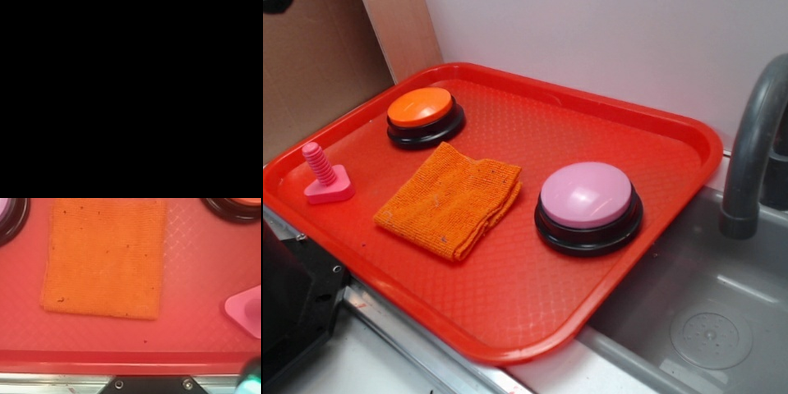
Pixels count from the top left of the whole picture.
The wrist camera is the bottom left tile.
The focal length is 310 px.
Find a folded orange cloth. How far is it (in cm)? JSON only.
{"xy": [106, 254], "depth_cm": 27.0}
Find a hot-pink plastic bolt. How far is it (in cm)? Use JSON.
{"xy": [258, 311], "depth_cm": 26.6}
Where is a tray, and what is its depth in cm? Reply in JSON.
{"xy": [123, 347], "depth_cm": 27.8}
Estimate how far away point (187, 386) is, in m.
0.268
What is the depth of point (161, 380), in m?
0.269
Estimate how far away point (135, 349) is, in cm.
27.8
